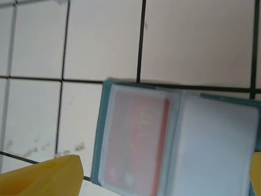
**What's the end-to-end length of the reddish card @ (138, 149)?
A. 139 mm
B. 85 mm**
B

